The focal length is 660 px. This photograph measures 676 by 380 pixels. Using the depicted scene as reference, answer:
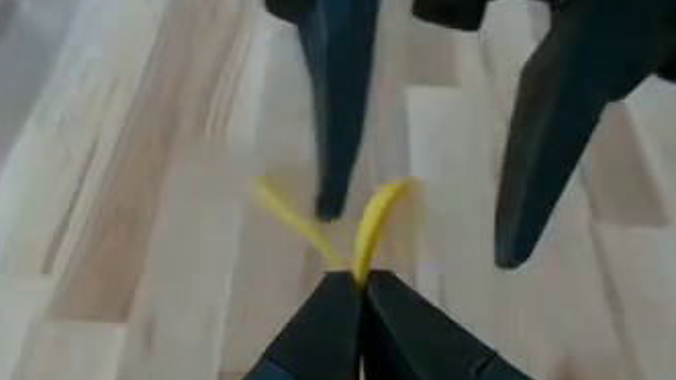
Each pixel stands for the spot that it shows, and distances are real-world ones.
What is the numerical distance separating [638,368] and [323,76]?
0.740ft

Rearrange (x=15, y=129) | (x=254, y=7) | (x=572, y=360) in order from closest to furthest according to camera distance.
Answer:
1. (x=572, y=360)
2. (x=15, y=129)
3. (x=254, y=7)

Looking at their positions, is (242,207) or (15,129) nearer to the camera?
(242,207)

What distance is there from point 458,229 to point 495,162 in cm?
5.4

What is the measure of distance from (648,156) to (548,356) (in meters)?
0.148

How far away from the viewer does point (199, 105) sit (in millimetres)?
391

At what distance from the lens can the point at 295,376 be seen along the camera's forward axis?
0.069 meters

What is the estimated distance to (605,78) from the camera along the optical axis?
0.144m

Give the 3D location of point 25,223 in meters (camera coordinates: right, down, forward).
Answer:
(-0.159, 0.017, 0.328)

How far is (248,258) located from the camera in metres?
0.321

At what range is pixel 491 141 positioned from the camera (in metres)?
0.381

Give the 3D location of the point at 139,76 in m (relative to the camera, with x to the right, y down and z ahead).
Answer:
(-0.124, -0.071, 0.406)

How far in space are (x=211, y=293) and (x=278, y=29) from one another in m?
0.207

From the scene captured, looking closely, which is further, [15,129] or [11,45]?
[11,45]

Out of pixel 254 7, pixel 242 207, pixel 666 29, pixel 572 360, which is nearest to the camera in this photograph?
pixel 666 29

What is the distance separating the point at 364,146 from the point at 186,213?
106 millimetres

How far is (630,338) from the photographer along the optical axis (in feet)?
0.992

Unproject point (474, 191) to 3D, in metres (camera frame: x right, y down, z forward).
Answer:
(0.072, 0.000, 0.356)

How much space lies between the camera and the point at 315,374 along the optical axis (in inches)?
2.73

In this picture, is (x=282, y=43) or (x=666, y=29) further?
(x=282, y=43)

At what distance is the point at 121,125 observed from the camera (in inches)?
14.82

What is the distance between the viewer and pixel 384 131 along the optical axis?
0.382m

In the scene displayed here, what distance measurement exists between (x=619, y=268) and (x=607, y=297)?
19 millimetres
